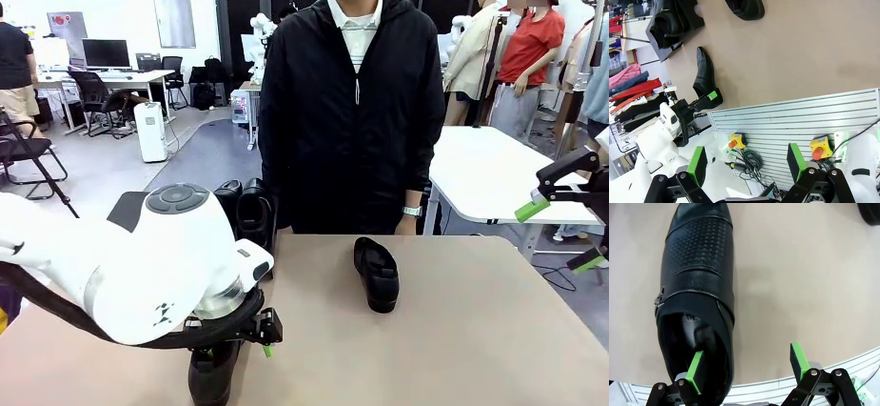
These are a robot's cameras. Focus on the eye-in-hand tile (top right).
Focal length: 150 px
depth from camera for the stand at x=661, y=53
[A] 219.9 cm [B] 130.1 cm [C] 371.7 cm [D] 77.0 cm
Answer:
[D] 77.0 cm
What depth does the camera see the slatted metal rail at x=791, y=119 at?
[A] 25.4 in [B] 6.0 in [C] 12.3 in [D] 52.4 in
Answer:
[A] 25.4 in
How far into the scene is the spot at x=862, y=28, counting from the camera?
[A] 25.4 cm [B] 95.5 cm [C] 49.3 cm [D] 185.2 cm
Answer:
[A] 25.4 cm
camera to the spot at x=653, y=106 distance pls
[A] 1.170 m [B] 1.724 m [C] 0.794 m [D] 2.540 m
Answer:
[B] 1.724 m
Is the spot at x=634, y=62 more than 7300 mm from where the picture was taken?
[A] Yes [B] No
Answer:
[B] No
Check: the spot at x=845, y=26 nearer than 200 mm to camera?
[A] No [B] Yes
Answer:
[A] No
